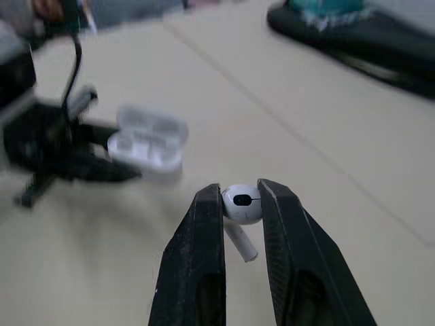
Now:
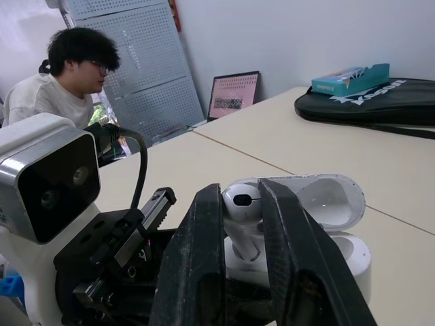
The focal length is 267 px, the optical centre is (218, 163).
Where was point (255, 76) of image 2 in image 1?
out of view
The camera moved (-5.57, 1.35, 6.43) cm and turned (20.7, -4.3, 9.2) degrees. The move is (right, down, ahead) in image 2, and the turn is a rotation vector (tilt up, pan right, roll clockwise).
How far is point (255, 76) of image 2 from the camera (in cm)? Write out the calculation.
In image 1: out of view, so can't triangulate
Depth by eye ~ 96.6 cm
